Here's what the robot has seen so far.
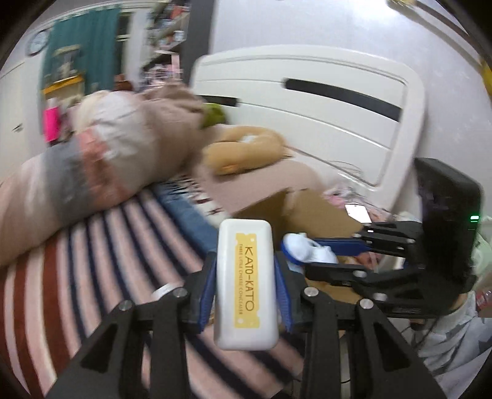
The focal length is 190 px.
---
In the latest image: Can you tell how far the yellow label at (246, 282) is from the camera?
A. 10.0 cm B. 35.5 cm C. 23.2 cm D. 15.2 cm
A. 10.0 cm
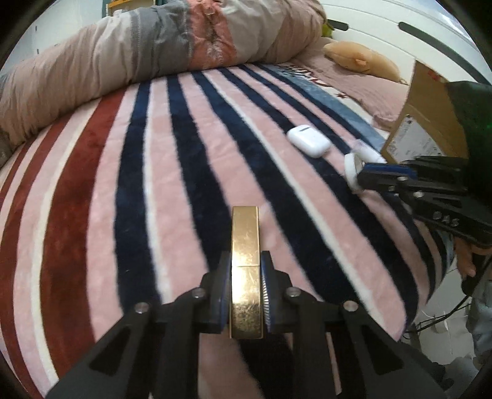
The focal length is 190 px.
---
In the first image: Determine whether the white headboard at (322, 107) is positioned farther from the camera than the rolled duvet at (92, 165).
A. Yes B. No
A. Yes
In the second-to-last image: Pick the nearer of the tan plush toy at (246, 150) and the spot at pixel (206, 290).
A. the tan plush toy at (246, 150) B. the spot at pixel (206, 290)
B. the spot at pixel (206, 290)
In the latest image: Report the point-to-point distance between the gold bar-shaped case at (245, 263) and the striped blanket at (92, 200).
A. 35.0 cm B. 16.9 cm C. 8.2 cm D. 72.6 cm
B. 16.9 cm
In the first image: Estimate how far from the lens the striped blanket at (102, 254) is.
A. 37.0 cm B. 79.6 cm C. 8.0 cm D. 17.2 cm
A. 37.0 cm
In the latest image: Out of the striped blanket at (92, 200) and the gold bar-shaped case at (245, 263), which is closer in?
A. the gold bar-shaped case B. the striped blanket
A. the gold bar-shaped case
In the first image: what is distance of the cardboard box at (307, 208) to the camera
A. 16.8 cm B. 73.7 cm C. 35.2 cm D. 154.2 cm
C. 35.2 cm
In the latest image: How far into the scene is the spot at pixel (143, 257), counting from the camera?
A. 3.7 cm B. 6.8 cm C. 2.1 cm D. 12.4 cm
D. 12.4 cm
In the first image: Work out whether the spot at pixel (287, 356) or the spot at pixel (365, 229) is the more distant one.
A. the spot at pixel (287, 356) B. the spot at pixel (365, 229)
A. the spot at pixel (287, 356)
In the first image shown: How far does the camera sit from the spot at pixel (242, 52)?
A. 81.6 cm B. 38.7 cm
A. 81.6 cm
